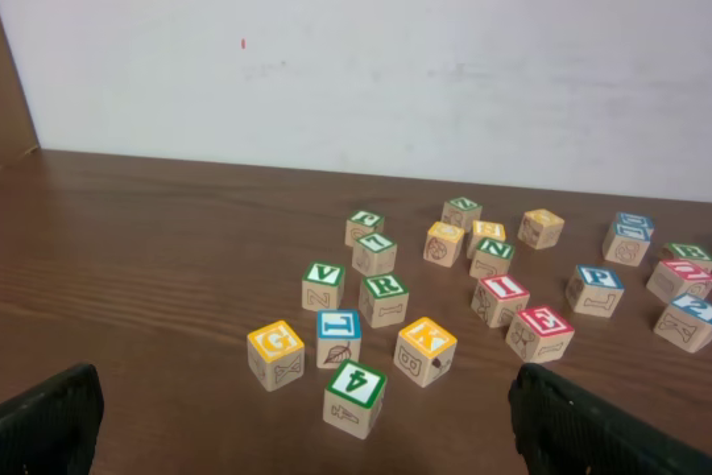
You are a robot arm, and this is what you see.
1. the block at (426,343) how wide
4.2 cm, roughly.
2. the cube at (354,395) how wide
3.4 cm, roughly.
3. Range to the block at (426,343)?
Depth: 29.3 cm.
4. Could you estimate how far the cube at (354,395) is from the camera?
25.6 cm or so.
